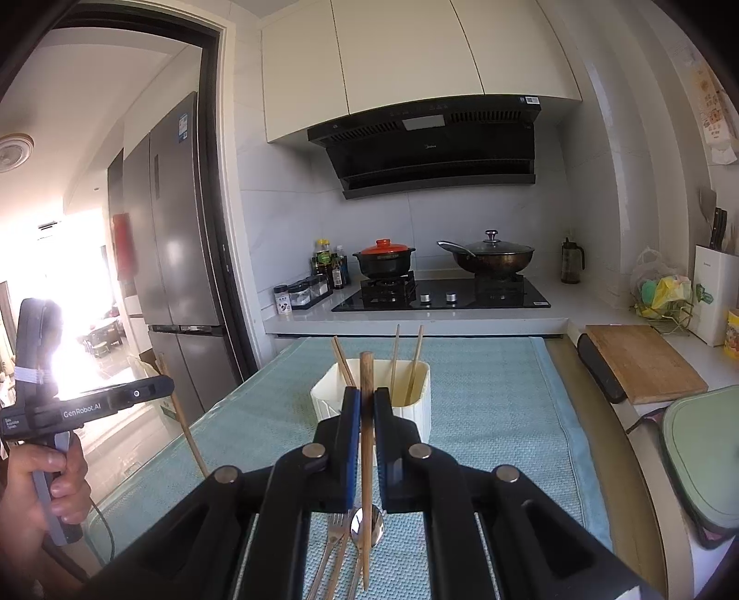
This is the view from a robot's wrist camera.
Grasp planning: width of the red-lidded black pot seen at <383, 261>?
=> 0.203 m.
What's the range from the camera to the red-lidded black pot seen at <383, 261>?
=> 1.052 m.
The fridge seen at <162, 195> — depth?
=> 0.964 m.
